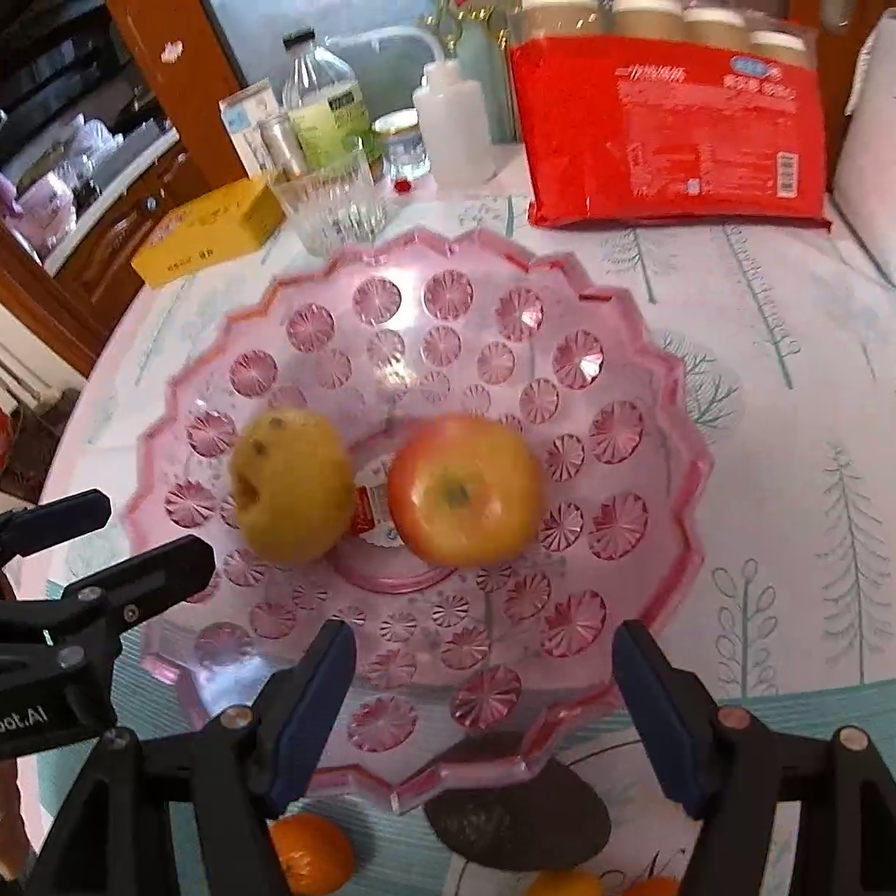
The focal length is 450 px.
A grasp on the red apple requires a jaw opening of about 6 cm.
